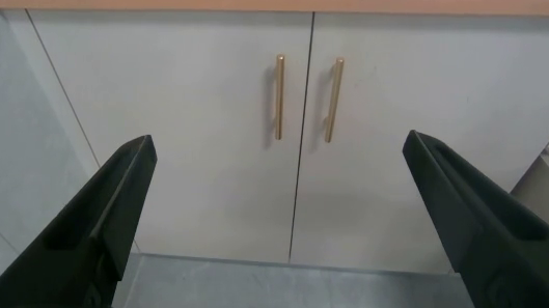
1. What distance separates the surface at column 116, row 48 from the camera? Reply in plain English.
From where the picture was taken, the surface at column 116, row 48 is about 473 millimetres away.
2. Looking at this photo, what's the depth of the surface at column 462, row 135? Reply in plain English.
The camera's distance to the surface at column 462, row 135 comes out to 553 millimetres.
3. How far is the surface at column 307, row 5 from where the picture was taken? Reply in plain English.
The surface at column 307, row 5 lies at roughly 413 millimetres from the camera.
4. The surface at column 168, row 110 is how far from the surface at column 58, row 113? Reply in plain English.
The distance separating the surface at column 58, row 113 and the surface at column 168, row 110 is roughly 204 millimetres.
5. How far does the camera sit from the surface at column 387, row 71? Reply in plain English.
Along the camera's viewing axis, the surface at column 387, row 71 is 479 millimetres out.
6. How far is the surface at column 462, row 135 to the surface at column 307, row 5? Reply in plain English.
Measured in 3D, the distance from the surface at column 462, row 135 to the surface at column 307, row 5 is 333 millimetres.
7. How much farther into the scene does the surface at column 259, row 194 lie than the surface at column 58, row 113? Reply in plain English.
From the camera, the surface at column 259, row 194 is more distant than the surface at column 58, row 113 by 122 millimetres.
